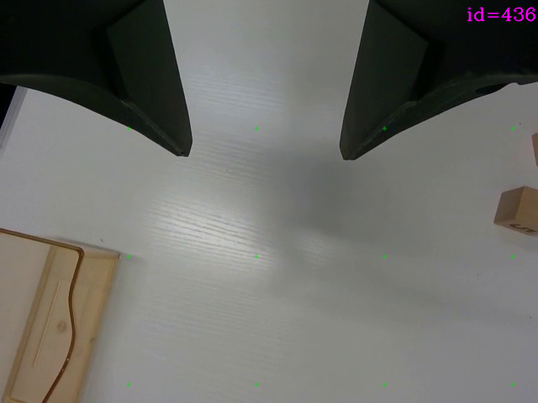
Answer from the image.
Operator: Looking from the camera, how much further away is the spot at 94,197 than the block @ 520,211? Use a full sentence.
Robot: In this image, the spot at 94,197 is behind the block @ 520,211 by roughly 6.3 cm.
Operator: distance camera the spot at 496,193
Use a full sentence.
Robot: Along the camera's viewing axis, the spot at 496,193 is 29.0 cm out.
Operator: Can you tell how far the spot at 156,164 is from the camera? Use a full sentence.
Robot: Along the camera's viewing axis, the spot at 156,164 is 32.3 cm out.
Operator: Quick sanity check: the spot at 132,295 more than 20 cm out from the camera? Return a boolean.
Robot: True
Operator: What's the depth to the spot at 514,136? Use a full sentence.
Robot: Measured from the camera, the spot at 514,136 is 29.8 cm away.
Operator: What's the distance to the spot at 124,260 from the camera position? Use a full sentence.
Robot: Along the camera's viewing axis, the spot at 124,260 is 30.9 cm out.
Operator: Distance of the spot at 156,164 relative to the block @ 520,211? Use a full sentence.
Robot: The estimated distance from the spot at 156,164 to the block @ 520,211 is 31.8 cm.
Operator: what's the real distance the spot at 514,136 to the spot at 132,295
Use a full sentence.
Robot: A string stretched from the spot at 514,136 to the spot at 132,295 would measure 37.9 cm.
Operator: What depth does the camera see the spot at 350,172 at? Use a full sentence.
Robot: The distance from the camera to the spot at 350,172 is 30.5 cm.
